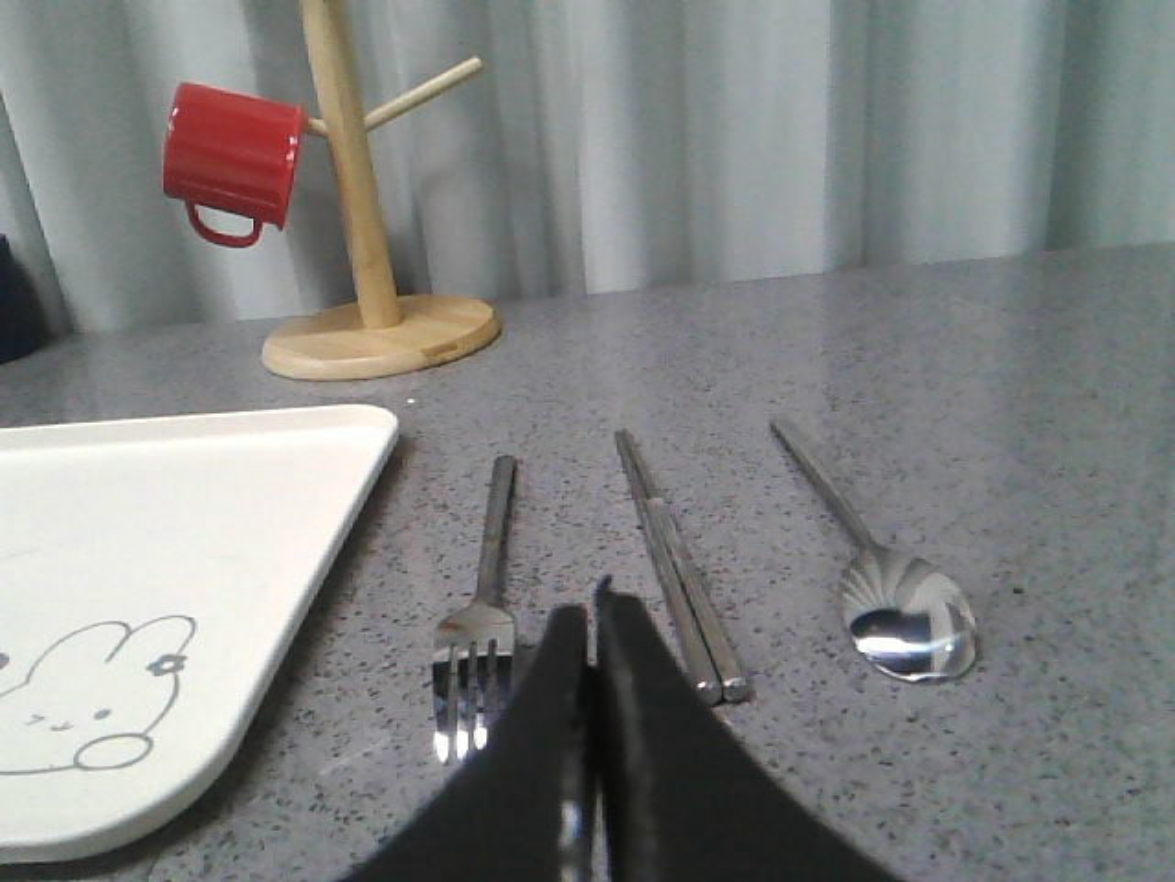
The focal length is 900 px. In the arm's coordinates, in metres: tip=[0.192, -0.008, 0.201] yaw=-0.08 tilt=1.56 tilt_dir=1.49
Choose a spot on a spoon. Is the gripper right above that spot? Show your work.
Spoon: pixel (907, 616)
Where the gripper would land: below the image
Offset right in the image ≈ 0.083 m
Offset up in the image ≈ 0.128 m
Image right, in the arm's axes = (cos(yaw), sin(yaw)) = (cos(-0.08), sin(-0.08)) = (0.997, -0.080)
Image up, in the arm's axes = (-sin(yaw), cos(yaw)) = (0.080, 0.997)
Move = offset right × image right + offset up × image up = 0.083 × (0.997, -0.080) + 0.128 × (0.080, 0.997) = (0.093, 0.121) m
Goal = tip + move = (0.192, -0.008) + (0.093, 0.121) = (0.285, 0.113) m
Distance to move = √(0.093² + 0.121²) = 0.153 m
Lined up (within 0.02 m)? 0.153 ≥ 0.02, so no
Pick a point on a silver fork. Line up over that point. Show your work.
Silver fork: pixel (474, 638)
Where the gripper would land: below the image
Offset right in the image ≈ -0.043 m
Offset up in the image ≈ 0.125 m
Image right, in the arm's axes = (cos(yaw), sin(yaw)) = (cos(-0.08), sin(-0.08)) = (0.997, -0.080)
Image up, in the arm's axes = (-sin(yaw), cos(yaw)) = (0.080, 0.997)
Move = offset right × image right + offset up × image up = -0.043 × (0.997, -0.080) + 0.125 × (0.080, 0.997) = (-0.033, 0.128) m
Goal = tip + move = (0.192, -0.008) + (-0.033, 0.128) = (0.159, 0.120) m
Distance to move = √((-0.033)² + 0.128²) = 0.132 m
Lined up already (within 0.02 m)? 0.132 ≥ 0.02, so no
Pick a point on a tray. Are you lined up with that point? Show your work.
Tray: pixel (169, 542)
Where the gripper would land: below the image
Offset right in the image ≈ -0.175 m
Offset up in the image ≈ 0.218 m
Image right, in the arm's axes = (cos(yaw), sin(yaw)) = (cos(-0.08), sin(-0.08)) = (0.997, -0.080)
Image up, in the arm's axes = (-sin(yaw), cos(yaw)) = (0.080, 0.997)
Move = offset right × image right + offset up × image up = -0.175 × (0.997, -0.080) + 0.218 × (0.080, 0.997) = (-0.157, 0.231) m
Goal = tip + move = (0.192, -0.008) + (-0.157, 0.231) = (0.035, 0.223) m
Distance to move = √((-0.157)² + 0.231²) = 0.279 m
Lined up (within 0.02 m)? 0.279 ≥ 0.02, so no
